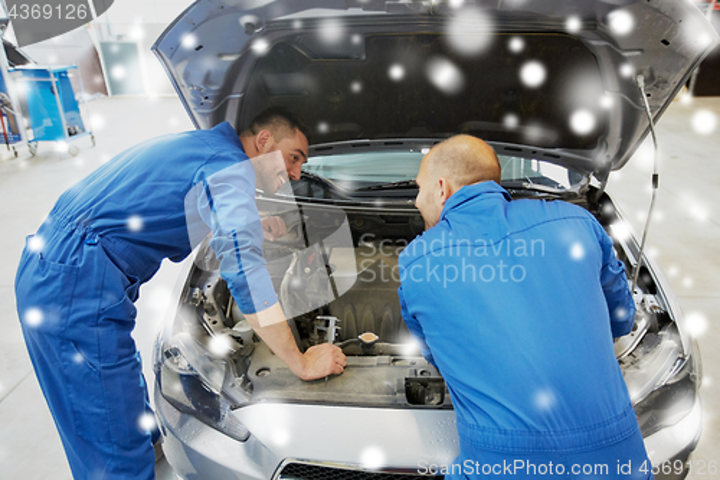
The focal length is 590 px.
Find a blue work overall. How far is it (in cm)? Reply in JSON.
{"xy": [111, 278], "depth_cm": 168.5}
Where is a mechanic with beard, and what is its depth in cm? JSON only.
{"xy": [520, 323], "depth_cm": 123.8}
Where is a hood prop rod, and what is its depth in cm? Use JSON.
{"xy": [654, 179], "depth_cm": 179.5}
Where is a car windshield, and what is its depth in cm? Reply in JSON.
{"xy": [409, 166], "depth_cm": 258.2}
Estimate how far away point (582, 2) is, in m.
1.693
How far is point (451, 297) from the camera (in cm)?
128.2
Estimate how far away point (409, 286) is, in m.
1.337
